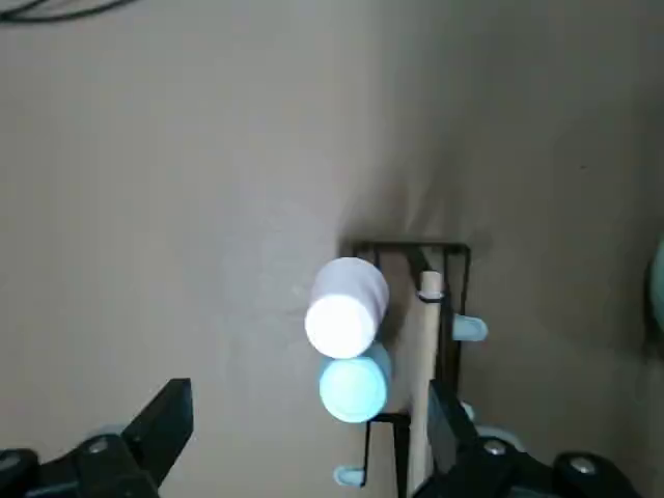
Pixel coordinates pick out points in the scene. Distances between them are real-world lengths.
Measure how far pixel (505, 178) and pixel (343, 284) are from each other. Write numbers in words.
Nine inches
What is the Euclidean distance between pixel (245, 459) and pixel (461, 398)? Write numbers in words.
Twelve inches
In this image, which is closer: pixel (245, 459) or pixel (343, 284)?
Pixel (343, 284)
